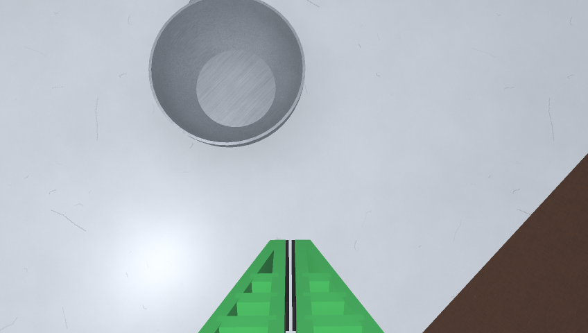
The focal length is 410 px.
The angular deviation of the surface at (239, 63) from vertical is 90°.
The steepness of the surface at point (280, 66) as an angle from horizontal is 48°.
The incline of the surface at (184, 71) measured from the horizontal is 52°.
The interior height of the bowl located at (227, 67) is 4.0 cm.
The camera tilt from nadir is 6°.
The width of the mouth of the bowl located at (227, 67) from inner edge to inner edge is 8.7 cm.
